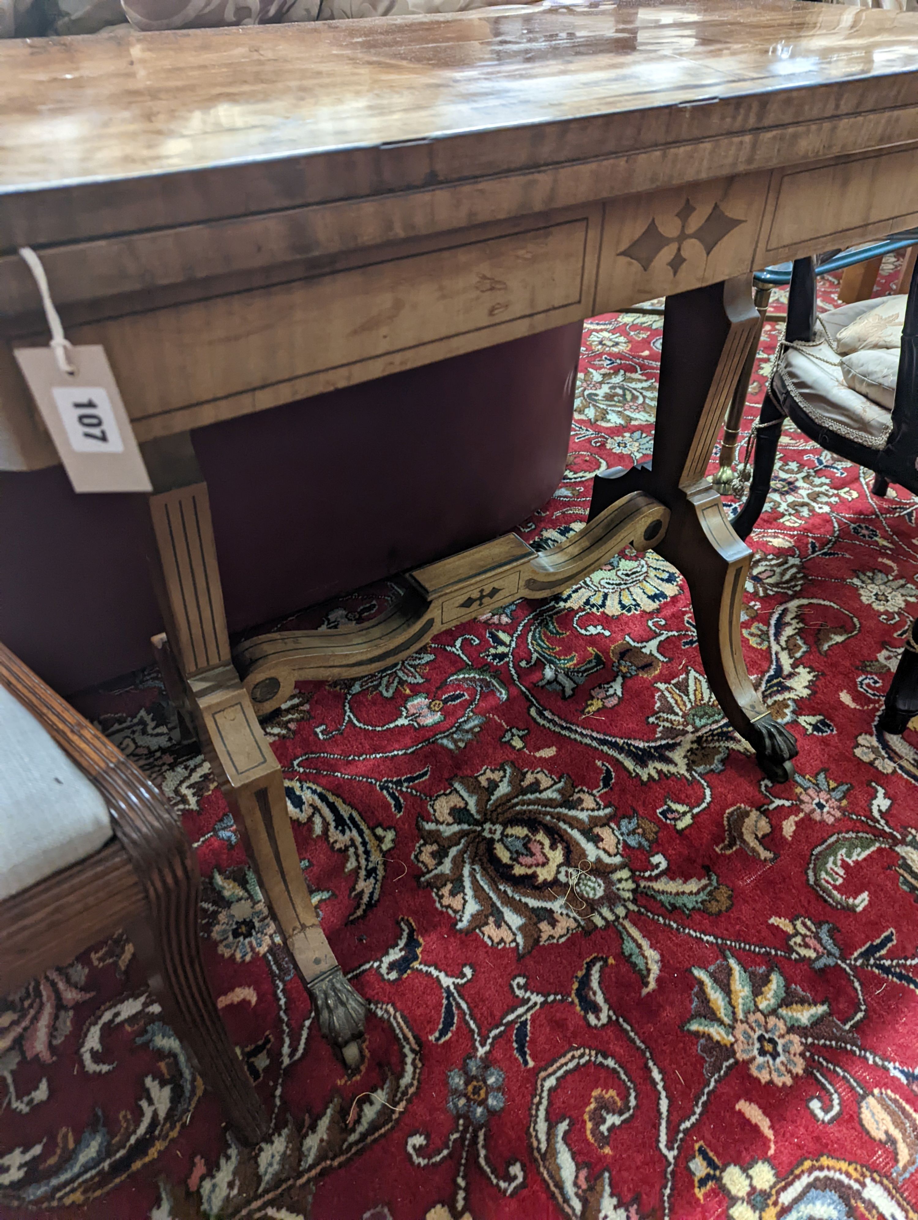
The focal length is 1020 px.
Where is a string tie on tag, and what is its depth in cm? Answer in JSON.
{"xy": [50, 312], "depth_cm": 61.2}
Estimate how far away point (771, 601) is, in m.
1.608
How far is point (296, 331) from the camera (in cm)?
72.5
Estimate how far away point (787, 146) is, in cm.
85.5
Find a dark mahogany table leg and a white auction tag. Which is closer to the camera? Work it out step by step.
Dark mahogany table leg: pixel (696, 503), depth ≈ 121.7 cm
White auction tag: pixel (85, 419), depth ≈ 65.2 cm
Compare the depths: 65.2 < 121.7
Closer: white auction tag
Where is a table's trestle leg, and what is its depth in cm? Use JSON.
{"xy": [236, 726], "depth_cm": 93.8}
